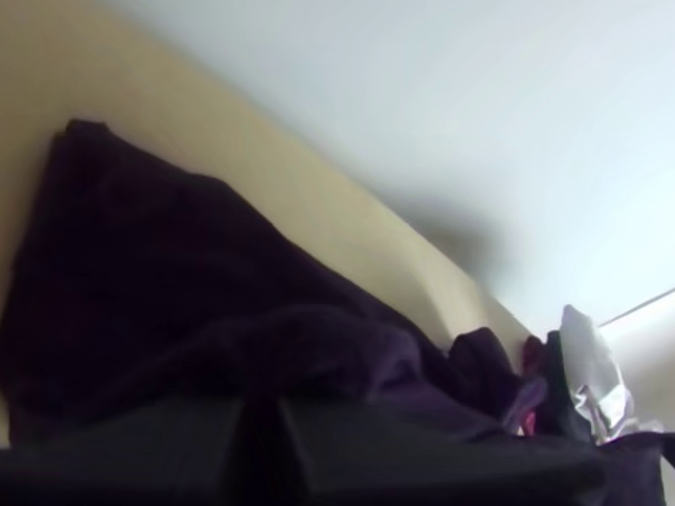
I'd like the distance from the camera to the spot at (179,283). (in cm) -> ~26.7 centimeters
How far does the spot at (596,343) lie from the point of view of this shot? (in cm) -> ~69.4 centimeters
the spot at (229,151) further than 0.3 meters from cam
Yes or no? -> Yes
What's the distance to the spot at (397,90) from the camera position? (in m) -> ~0.591 meters
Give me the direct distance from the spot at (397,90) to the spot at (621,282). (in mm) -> ~752 millimeters
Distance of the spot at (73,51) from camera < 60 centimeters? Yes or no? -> Yes
